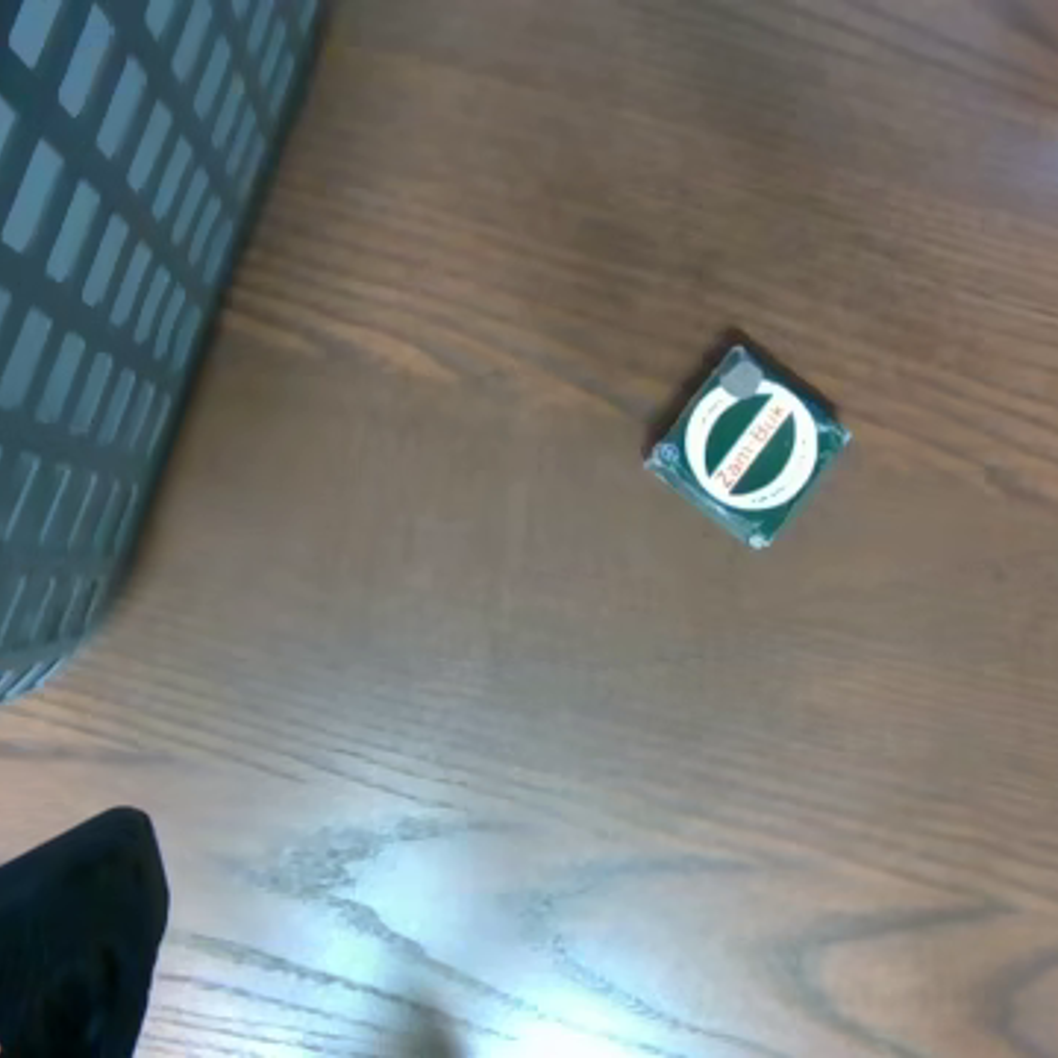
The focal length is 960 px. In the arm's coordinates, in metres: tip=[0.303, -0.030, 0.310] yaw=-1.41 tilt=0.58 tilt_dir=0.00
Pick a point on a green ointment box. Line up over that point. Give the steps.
Green ointment box: at (756, 439)
Spot straight below the gripper: (534, 689)
Offset right in the image ≈ 0.090 m
Offset up in the image ≈ 0.106 m
Image right, in the arm's axes = (cos(yaw), sin(yaw)) = (cos(-1.41), sin(-1.41)) = (0.160, -0.987)
Image up, in the arm's axes = (-sin(yaw), cos(yaw)) = (0.987, 0.160)
Move = offset right × image right + offset up × image up = 0.090 × (0.160, -0.987) + 0.106 × (0.987, 0.160) = (0.119, -0.072) m
New position = tip + move = (0.303, -0.030) + (0.119, -0.072) = (0.422, -0.102) m
Distance to move = √(0.119² + (-0.072)²) = 0.139 m
Lined up to begin with (within 0.02 m)? 0.139 ≥ 0.02, so no
